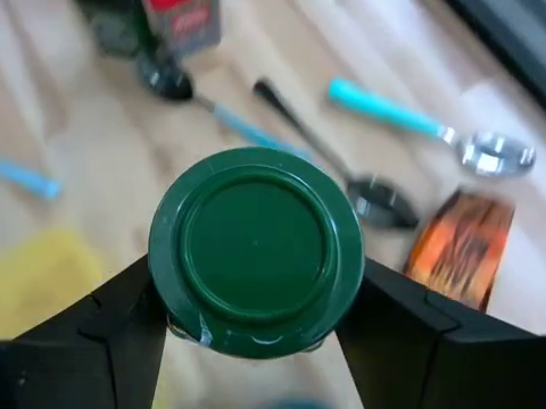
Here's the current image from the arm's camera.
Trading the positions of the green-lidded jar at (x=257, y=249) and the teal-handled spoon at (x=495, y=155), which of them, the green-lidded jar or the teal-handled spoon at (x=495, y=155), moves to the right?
the green-lidded jar

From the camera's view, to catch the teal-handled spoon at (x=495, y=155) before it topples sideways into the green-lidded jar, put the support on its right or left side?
left

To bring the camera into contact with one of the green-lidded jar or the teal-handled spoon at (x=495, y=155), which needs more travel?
the teal-handled spoon

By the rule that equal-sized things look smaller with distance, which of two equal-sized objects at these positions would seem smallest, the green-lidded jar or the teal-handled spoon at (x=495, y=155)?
the teal-handled spoon

